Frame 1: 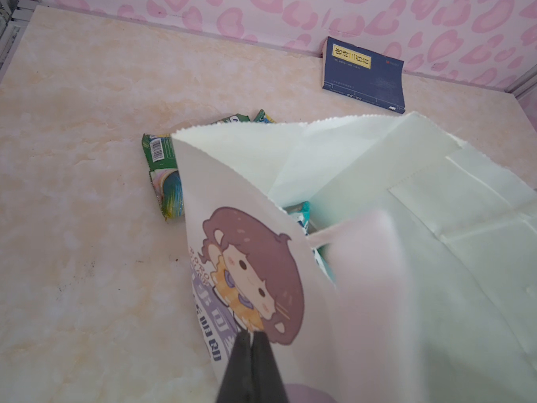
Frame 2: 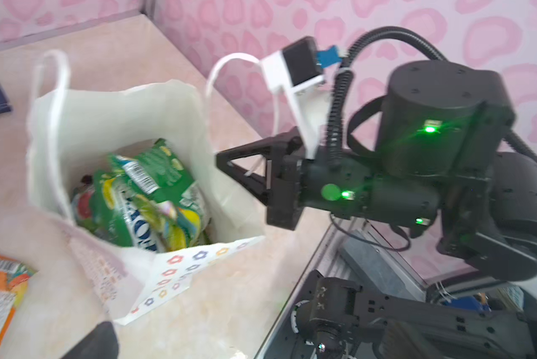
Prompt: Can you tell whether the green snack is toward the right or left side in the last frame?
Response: left

